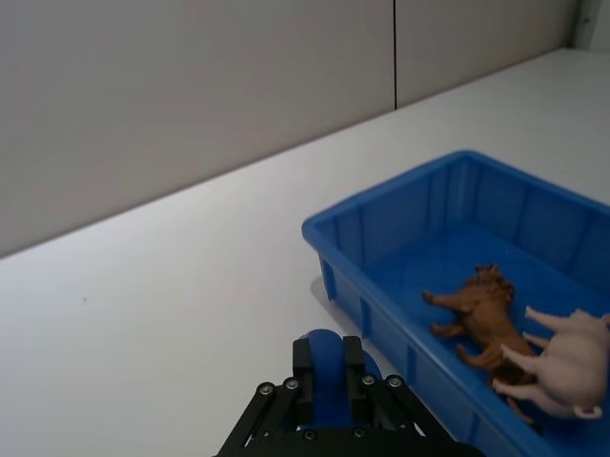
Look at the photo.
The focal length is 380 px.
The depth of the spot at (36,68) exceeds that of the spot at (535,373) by 16 centimetres.
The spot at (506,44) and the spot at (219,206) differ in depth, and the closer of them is the spot at (219,206).
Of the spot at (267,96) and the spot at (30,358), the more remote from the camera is the spot at (267,96).
